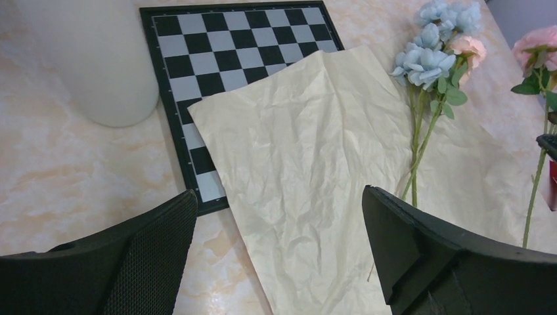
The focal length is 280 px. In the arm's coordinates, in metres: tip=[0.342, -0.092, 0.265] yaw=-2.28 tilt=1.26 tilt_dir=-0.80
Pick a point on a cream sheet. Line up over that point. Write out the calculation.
Cream sheet: at (306, 131)
Spot straight below the gripper: (231, 239)
Error right in the picture ~ 0.091 m
Error up in the picture ~ 0.148 m
Picture right, in the arm's axes = (cos(yaw), sin(yaw)) = (cos(-2.28), sin(-2.28)) = (-0.651, -0.759)
Picture up, in the arm's axes = (-sin(yaw), cos(yaw)) = (0.759, -0.651)
Move = error right * picture right + error up * picture up = 0.091 * (-0.651, -0.759) + 0.148 * (0.759, -0.651) = (0.053, -0.165) m
Goal = tip + move = (0.342, -0.092) + (0.053, -0.165) = (0.395, -0.257) m
Length of the move = sqrt(0.053**2 + (-0.165)**2) = 0.173 m
Lined up already (within 0.02 m)? 0.173 >= 0.02, so no
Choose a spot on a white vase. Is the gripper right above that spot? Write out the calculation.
White vase: at (87, 29)
Spot straight below the gripper: (231, 239)
Error right in the picture ~ -0.143 m
Error up in the picture ~ 0.139 m
Picture right, in the arm's axes = (cos(yaw), sin(yaw)) = (cos(-2.28), sin(-2.28)) = (-0.651, -0.759)
Picture up, in the arm's axes = (-sin(yaw), cos(yaw)) = (0.759, -0.651)
Move = error right * picture right + error up * picture up = -0.143 * (-0.651, -0.759) + 0.139 * (0.759, -0.651) = (0.199, 0.018) m
Goal = tip + move = (0.342, -0.092) + (0.199, 0.018) = (0.541, -0.074) m
Length of the move = sqrt(0.199**2 + 0.018**2) = 0.200 m
Lined up (within 0.02 m)? 0.200 >= 0.02, so no
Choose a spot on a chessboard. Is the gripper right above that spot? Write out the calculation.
Chessboard: at (221, 45)
Spot straight below the gripper: (231, 239)
Error right in the picture ~ -0.039 m
Error up in the picture ~ 0.282 m
Picture right, in the arm's axes = (cos(yaw), sin(yaw)) = (cos(-2.28), sin(-2.28)) = (-0.651, -0.759)
Picture up, in the arm's axes = (-sin(yaw), cos(yaw)) = (0.759, -0.651)
Move = error right * picture right + error up * picture up = -0.039 * (-0.651, -0.759) + 0.282 * (0.759, -0.651) = (0.239, -0.154) m
Goal = tip + move = (0.342, -0.092) + (0.239, -0.154) = (0.581, -0.246) m
Length of the move = sqrt(0.239**2 + (-0.154)**2) = 0.284 m
Lined up (within 0.02 m)? 0.284 >= 0.02, so no
